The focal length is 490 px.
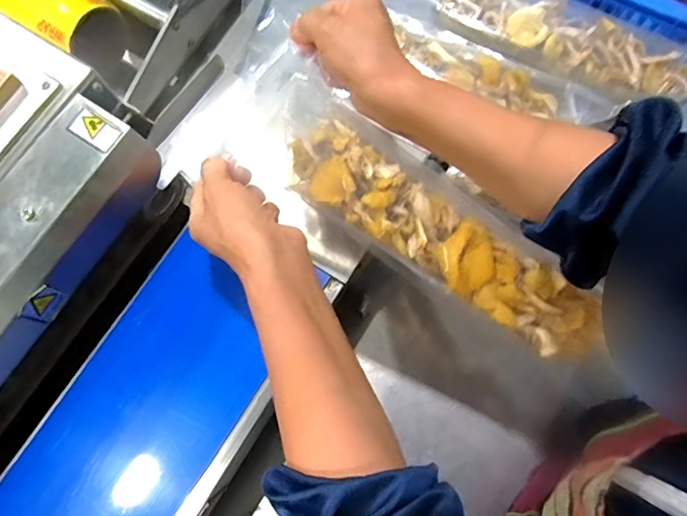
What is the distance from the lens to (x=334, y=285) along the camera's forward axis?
43.1cm

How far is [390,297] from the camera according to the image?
555 mm

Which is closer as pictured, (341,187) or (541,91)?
(341,187)

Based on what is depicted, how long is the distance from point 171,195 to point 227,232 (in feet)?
0.457

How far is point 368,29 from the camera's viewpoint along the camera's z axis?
1.126 ft

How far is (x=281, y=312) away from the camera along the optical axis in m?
0.311

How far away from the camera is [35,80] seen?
13.64 inches

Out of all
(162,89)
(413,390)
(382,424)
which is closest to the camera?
(382,424)

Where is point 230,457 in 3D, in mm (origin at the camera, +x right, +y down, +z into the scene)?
(-101, 180, 438)

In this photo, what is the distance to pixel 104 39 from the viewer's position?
0.640 metres

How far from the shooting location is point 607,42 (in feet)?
1.844

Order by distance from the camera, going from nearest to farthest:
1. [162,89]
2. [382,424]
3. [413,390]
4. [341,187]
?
[382,424], [341,187], [413,390], [162,89]

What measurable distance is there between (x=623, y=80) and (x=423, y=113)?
1.171 ft

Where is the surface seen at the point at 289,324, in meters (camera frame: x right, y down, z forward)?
(-0.035, 0.042, 0.310)

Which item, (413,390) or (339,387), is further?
(413,390)

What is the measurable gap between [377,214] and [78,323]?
0.285 meters

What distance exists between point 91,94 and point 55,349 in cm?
21.6

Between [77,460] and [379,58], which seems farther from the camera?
[77,460]

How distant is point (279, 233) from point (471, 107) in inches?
6.23

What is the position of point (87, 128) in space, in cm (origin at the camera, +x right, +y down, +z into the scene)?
(-18.1, -9.2, 34.5)

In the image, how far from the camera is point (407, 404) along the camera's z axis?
0.540 m

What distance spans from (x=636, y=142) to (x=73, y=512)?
2.932ft

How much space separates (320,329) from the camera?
0.321 m
